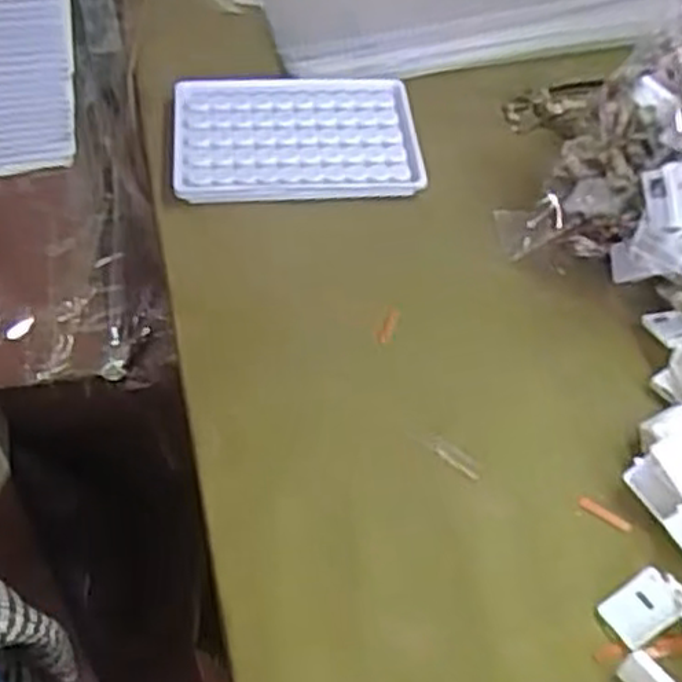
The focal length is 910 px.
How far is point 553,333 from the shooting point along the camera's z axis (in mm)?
428

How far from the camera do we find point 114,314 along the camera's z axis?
47.6 cm

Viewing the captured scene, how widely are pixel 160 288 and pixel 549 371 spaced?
0.21 meters

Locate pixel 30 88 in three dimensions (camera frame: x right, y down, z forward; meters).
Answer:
(-0.171, -0.138, 0.505)

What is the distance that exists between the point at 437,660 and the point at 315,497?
81mm

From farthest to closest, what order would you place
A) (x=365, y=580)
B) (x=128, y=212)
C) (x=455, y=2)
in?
(x=455, y=2)
(x=128, y=212)
(x=365, y=580)

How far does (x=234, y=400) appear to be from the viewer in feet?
1.28

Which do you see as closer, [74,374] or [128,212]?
[74,374]

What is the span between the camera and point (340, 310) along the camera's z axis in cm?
42.5

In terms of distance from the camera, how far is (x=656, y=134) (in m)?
0.43

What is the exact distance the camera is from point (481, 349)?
16.29 inches

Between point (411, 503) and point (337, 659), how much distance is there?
72mm

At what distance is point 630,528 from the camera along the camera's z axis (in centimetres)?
36.2

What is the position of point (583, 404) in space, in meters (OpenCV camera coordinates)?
(0.107, 0.029, 0.403)

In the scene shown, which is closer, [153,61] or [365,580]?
[365,580]

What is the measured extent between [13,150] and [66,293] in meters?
0.11

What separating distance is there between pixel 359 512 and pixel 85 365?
17.1 centimetres

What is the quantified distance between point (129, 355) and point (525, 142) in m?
0.25

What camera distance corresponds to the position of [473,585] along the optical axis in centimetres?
34.0

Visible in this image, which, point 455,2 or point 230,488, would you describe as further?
point 455,2

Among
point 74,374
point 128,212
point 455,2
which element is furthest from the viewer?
point 455,2

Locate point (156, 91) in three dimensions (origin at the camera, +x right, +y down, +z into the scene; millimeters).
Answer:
(-108, -145, 535)

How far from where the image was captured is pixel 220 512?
0.36 m
